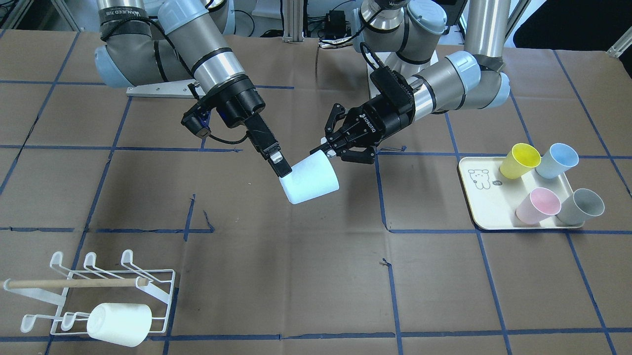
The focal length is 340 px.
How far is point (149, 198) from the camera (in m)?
0.876
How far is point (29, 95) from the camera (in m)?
1.032
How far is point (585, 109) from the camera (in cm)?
110.3
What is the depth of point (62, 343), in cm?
70.7
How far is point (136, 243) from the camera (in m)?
0.821
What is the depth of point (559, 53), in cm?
122.6
